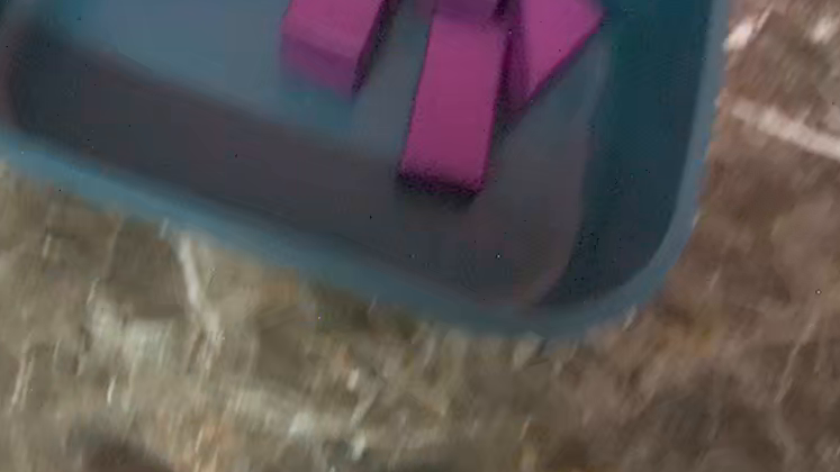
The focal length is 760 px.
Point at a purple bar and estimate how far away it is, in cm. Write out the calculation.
Pixel: (462, 66)
Edge pixels: (439, 187), (474, 22)
Span in the image = √((474 - 439)² + (187 - 22)²) = 169 px
Physical span ≈ 6.0 cm
Depth = focal length × physical span / span in the image = 760 × 6.0 / 169 = 27.0 cm
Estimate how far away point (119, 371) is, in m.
0.247
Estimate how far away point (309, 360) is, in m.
0.253
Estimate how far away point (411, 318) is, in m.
0.259
